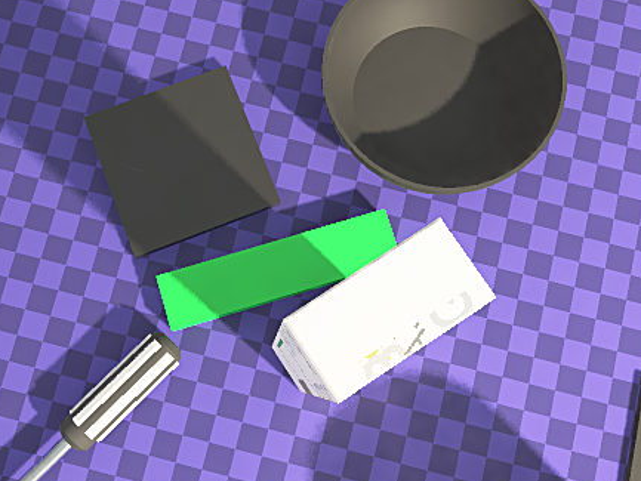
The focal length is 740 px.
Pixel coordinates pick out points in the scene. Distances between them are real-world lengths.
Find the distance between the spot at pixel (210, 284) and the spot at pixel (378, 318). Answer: 7.4 inches.
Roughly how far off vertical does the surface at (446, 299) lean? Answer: 90°.
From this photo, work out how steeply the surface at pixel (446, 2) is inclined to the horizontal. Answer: 53°.
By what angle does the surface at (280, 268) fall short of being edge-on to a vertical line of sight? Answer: 90°.
